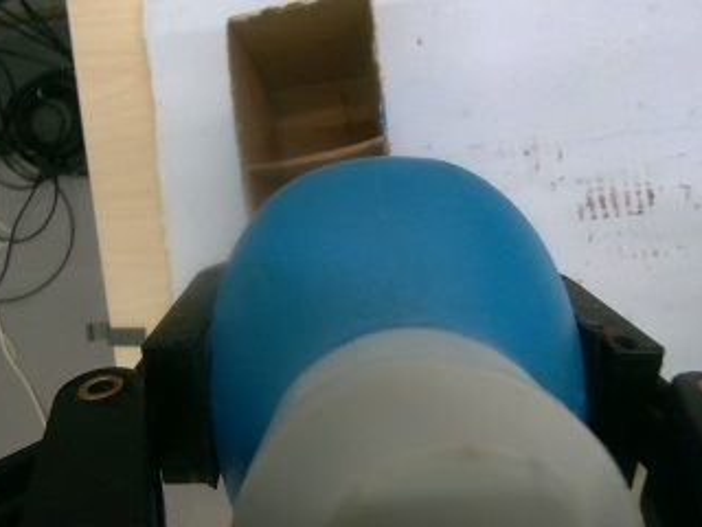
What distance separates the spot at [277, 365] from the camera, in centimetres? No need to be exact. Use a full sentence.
The spot at [277, 365] is at a depth of 7 centimetres.
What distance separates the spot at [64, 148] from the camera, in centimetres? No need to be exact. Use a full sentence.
The spot at [64, 148] is at a depth of 119 centimetres.
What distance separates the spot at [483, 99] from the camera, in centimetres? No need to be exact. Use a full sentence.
The spot at [483, 99] is at a depth of 46 centimetres.
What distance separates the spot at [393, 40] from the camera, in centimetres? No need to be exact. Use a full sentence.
The spot at [393, 40] is at a depth of 46 centimetres.
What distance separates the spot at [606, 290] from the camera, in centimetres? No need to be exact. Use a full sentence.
The spot at [606, 290] is at a depth of 47 centimetres.
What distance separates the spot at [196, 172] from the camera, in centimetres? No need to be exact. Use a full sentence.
The spot at [196, 172] is at a depth of 49 centimetres.
